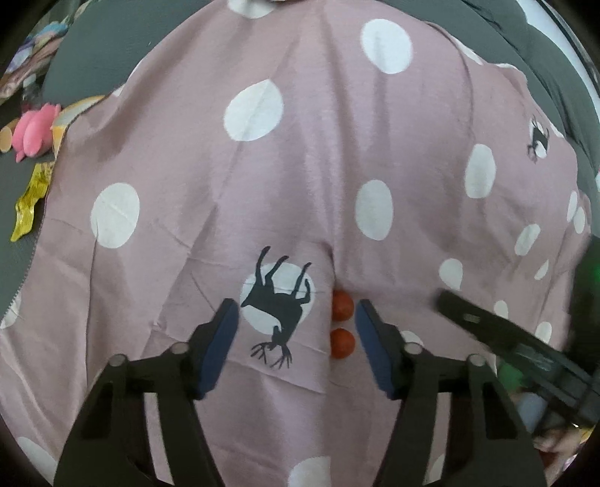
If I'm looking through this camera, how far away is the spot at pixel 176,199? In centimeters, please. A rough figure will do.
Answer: That's 20 cm.
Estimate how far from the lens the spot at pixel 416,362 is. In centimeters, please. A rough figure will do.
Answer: 6 cm.
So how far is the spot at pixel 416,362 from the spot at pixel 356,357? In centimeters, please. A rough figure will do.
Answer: That's roughly 17 cm.
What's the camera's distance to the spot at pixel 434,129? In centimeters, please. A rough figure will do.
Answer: The camera is 21 cm from the spot at pixel 434,129.
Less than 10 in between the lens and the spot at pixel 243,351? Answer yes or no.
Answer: yes
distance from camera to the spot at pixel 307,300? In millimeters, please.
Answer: Approximately 205 mm.
